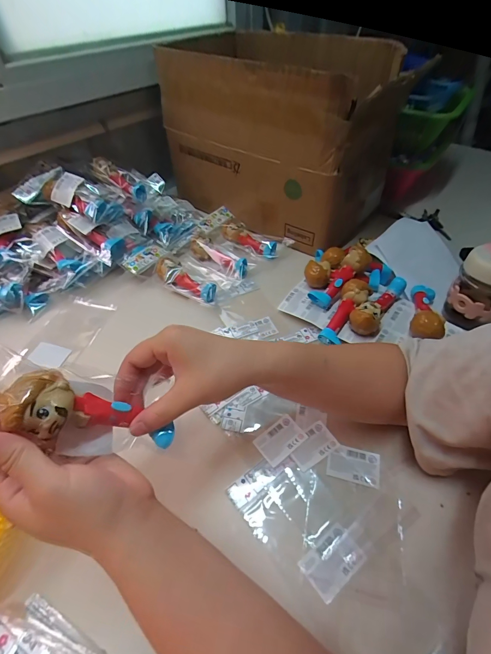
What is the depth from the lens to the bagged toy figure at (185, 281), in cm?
57.4
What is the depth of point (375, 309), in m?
0.484
